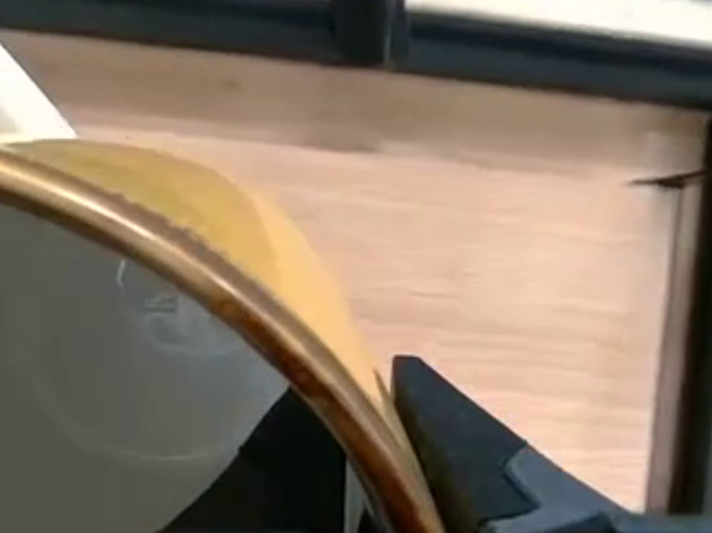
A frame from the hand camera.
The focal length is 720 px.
Prompt: What distance is the surface at (541, 34) from the camera at? Answer in a sentence.
Response: Looking through the camera, the surface at (541, 34) is about 25.9 centimetres away.

Prompt: What distance is the surface at (684, 91) from the camera at? Answer in a sentence.
Response: Looking through the camera, the surface at (684, 91) is about 26.9 centimetres away.

Prompt: What distance is the surface at (102, 67) from the camera at? Answer in a sentence.
Response: Looking through the camera, the surface at (102, 67) is about 25.4 centimetres away.

Prompt: What distance is the surface at (693, 243) from the camera at? Answer in a sentence.
Response: Looking through the camera, the surface at (693, 243) is about 28.7 centimetres away.

Prompt: What distance is the surface at (71, 98) from the camera at? Answer in a sentence.
Response: Looking through the camera, the surface at (71, 98) is about 25.2 centimetres away.

Prompt: What distance is the surface at (671, 410) from the camera at? Answer in a sentence.
Response: Looking through the camera, the surface at (671, 410) is about 28.5 centimetres away.

